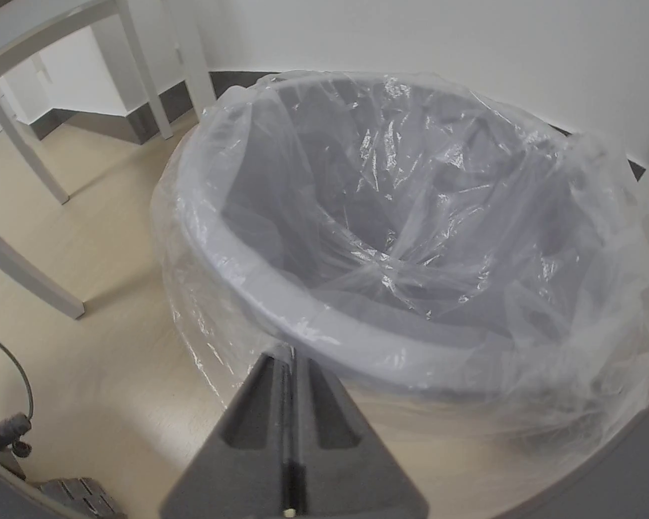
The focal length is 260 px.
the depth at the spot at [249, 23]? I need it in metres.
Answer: 0.450
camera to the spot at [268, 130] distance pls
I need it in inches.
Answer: 5.6
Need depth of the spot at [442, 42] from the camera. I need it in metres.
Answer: 0.372
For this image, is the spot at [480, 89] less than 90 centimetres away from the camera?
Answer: yep
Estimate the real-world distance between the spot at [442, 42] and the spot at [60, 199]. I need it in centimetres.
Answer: 94.3
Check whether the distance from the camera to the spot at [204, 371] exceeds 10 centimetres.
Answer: yep
